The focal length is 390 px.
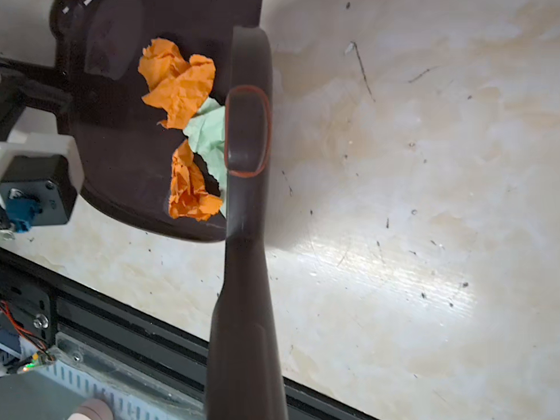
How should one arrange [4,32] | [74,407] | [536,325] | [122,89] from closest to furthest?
[536,325] → [122,89] → [4,32] → [74,407]

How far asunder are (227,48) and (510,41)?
158 mm

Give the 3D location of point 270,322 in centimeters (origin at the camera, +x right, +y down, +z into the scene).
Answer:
(-0.3, 3.2, 11.7)

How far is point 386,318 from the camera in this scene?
0.274 metres

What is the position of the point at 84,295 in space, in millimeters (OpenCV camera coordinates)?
(-191, 78, 359)

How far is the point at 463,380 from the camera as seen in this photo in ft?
0.884

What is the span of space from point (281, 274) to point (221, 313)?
0.173 metres

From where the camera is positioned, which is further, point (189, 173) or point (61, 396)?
point (61, 396)

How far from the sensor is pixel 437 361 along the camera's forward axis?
0.890 feet

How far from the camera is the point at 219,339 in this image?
10.9cm

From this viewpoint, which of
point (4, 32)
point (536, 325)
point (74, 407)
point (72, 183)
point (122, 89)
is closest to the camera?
point (72, 183)

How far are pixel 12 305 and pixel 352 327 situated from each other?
346 mm

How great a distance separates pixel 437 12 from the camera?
0.219 meters

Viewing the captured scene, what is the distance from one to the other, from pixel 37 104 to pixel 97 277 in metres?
0.149

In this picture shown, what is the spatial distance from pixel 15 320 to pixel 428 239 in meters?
0.407

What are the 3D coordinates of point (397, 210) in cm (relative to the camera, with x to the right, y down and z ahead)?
(7.3, 0.1, 25.3)

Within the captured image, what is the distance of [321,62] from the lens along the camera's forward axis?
242 mm

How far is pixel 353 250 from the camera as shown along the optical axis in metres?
0.268

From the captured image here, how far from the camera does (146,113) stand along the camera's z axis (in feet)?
0.929

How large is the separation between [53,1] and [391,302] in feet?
1.044

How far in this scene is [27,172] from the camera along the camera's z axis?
0.198 m

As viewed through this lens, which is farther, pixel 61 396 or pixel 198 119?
pixel 61 396
